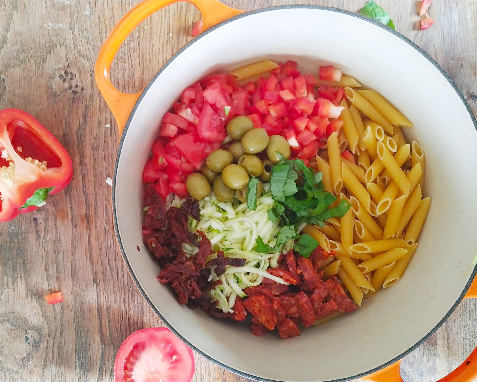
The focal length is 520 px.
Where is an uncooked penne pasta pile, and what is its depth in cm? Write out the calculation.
Location: (371, 194)
Edges: (369, 295), (371, 91)
Size in the image = √((371 - 369)² + (295 - 91)²) = 204 px
Actual size ≈ 16.1 cm
Distance = focal length × actual size / size in the image = 520 × 16.1 / 204 = 41.0 cm
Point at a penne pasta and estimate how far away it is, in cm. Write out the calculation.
Location: (335, 163)
Edges: (332, 132), (337, 194)
Size in the image = √((337 - 332)² + (194 - 132)²) = 62 px
Actual size ≈ 4.9 cm
Distance = focal length × actual size / size in the image = 520 × 4.9 / 62 = 41.1 cm
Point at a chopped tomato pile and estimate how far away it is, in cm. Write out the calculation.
Location: (252, 101)
Edges: (152, 149), (341, 88)
Size in the image = √((341 - 152)² + (149 - 88)²) = 199 px
Actual size ≈ 15.8 cm
Distance = focal length × actual size / size in the image = 520 × 15.8 / 199 = 41.3 cm
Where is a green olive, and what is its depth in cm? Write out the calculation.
Location: (239, 127)
Edges: (228, 134), (251, 119)
Size in the image = √((251 - 228)² + (134 - 119)²) = 27 px
Actual size ≈ 2.1 cm
Distance = focal length × actual size / size in the image = 520 × 2.1 / 27 = 40.4 cm
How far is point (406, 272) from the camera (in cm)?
40.9
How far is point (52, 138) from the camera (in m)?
0.409
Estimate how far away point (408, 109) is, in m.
0.416
